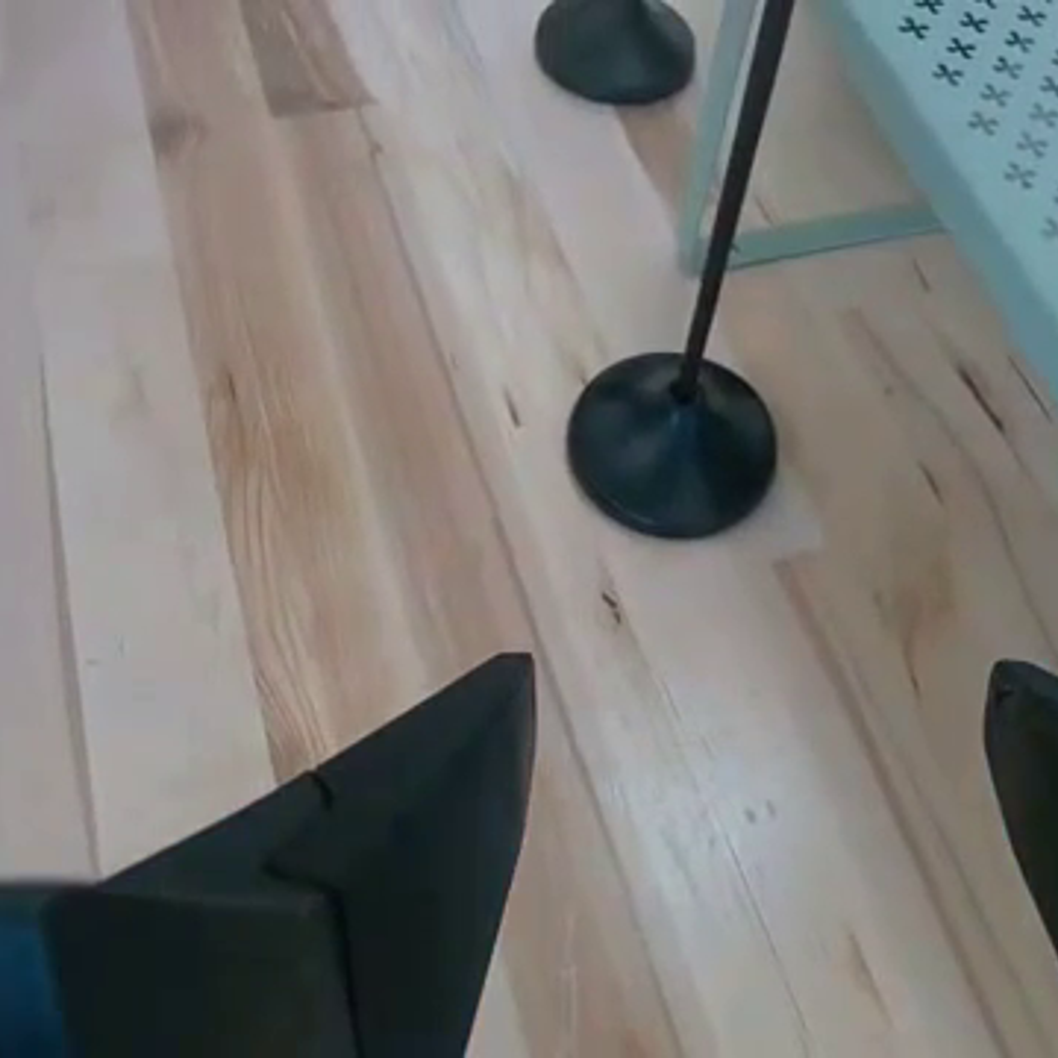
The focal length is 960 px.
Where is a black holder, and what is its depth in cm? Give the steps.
Position in the image: (618, 48)
Opposite edges: (539, 52), (695, 52)
Size in the image = 695 − 539 = 156 px
True size ≈ 6.5 cm
Distance from the camera = focal length × true size ÷ size in the image = 960 × 6.5 ÷ 156 = 40.0 cm
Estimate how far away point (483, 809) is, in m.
0.086
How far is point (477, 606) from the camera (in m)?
0.277
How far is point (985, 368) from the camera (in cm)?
34.3
